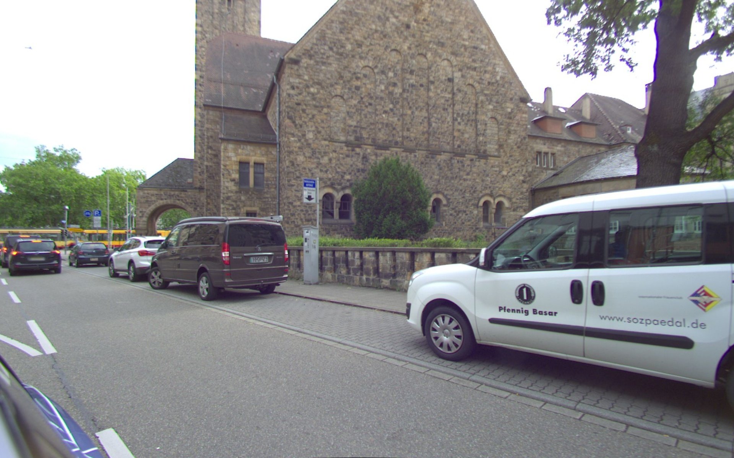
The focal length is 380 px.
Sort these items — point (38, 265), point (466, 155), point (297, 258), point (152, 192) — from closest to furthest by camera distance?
point (297, 258)
point (38, 265)
point (466, 155)
point (152, 192)

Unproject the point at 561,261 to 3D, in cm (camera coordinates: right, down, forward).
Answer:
(189, 31, 360)

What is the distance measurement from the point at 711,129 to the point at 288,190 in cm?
1625

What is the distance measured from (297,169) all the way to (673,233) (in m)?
18.3

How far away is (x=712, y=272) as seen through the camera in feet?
9.17

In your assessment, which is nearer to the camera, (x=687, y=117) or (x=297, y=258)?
(x=687, y=117)

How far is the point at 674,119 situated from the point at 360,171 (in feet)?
46.8

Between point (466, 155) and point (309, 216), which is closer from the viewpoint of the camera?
point (309, 216)

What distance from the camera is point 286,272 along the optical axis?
950 cm

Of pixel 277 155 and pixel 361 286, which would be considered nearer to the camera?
pixel 361 286

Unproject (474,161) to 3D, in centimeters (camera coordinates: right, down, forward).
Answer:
(717, -409, 2420)

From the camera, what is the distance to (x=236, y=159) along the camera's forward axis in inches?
840

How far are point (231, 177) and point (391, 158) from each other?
8.92 metres

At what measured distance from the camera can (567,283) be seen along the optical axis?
11.4 ft

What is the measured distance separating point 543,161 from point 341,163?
17.3m

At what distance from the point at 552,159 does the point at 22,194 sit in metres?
93.9

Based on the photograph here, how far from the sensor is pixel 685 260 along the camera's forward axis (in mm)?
2928

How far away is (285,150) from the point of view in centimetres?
1997

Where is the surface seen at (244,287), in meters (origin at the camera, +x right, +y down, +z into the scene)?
(-2.70, 1.36, 8.85)

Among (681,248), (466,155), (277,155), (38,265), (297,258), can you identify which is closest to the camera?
(681,248)

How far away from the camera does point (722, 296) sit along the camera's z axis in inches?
108

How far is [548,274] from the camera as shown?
362 cm

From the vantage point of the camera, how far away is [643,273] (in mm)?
3091
